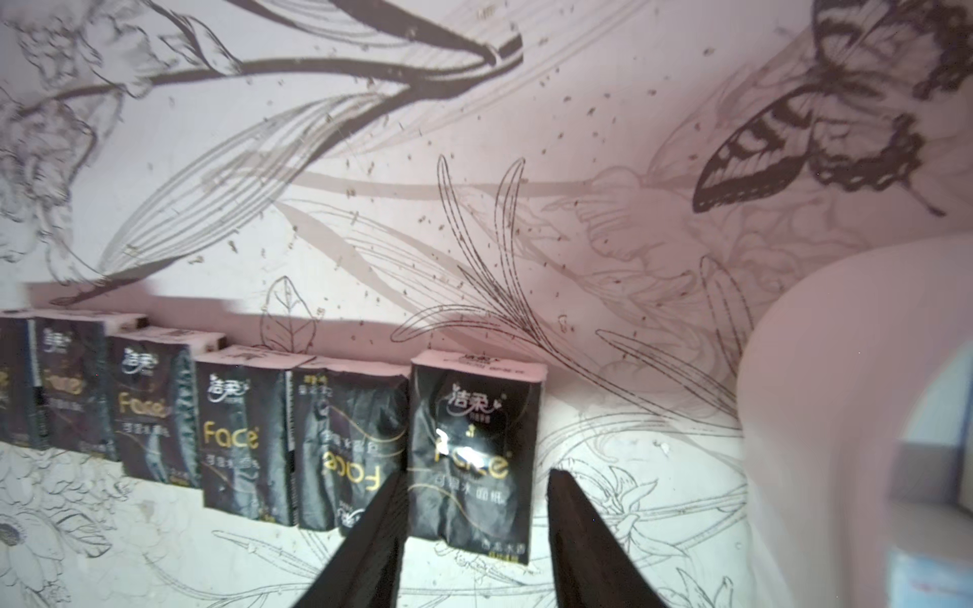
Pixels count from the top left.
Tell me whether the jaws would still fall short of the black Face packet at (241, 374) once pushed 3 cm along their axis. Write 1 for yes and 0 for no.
1
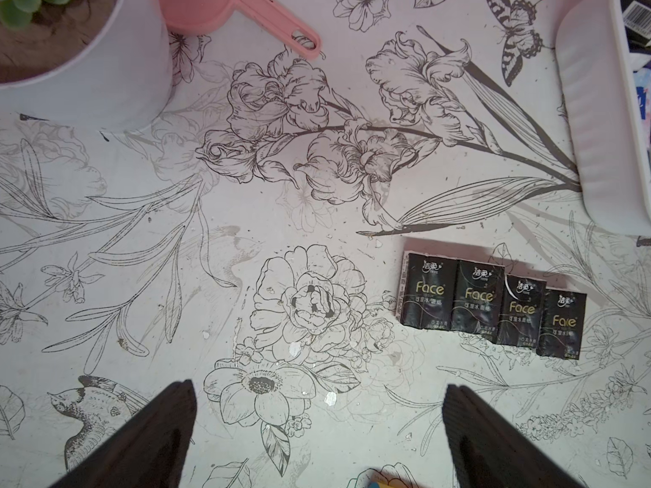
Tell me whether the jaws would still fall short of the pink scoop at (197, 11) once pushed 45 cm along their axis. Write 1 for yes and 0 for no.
0
